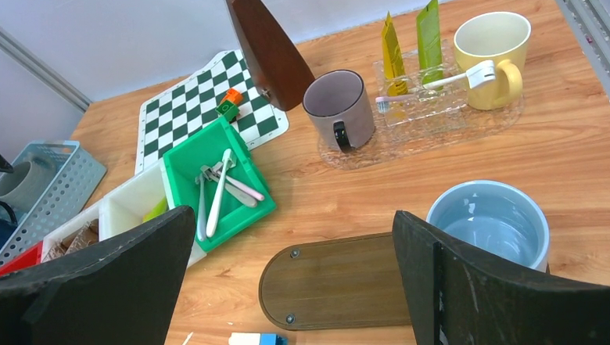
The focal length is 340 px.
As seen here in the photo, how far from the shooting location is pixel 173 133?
71.4 centimetres

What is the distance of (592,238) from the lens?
33.5 cm

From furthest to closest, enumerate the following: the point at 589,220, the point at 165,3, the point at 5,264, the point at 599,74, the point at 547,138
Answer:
1. the point at 165,3
2. the point at 5,264
3. the point at 599,74
4. the point at 547,138
5. the point at 589,220

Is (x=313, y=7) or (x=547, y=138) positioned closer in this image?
(x=547, y=138)

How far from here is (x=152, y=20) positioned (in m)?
0.743

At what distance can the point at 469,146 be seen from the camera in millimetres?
441

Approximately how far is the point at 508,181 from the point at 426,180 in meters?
0.093

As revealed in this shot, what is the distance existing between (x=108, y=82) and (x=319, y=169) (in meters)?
0.724

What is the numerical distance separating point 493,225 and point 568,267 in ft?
0.277

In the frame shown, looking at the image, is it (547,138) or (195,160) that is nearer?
(547,138)

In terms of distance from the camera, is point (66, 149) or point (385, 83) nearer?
point (385, 83)

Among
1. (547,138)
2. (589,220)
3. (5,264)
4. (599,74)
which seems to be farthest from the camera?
(5,264)

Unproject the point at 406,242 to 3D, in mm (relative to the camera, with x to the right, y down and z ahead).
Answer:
(39, 27, 128)

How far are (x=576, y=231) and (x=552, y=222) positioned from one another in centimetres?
2.2

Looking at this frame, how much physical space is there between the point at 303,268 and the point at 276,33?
1.208ft

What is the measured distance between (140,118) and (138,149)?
0.362 feet

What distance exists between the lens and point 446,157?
0.446m

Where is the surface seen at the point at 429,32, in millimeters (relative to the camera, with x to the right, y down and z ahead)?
(149, -168, 400)

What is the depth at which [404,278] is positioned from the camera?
0.427ft

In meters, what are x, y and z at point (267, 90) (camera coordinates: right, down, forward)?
(-0.068, -0.148, 0.606)

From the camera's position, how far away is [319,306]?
0.376 metres

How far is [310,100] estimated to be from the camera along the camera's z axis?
48.5 centimetres

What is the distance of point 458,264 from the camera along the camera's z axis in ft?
0.280
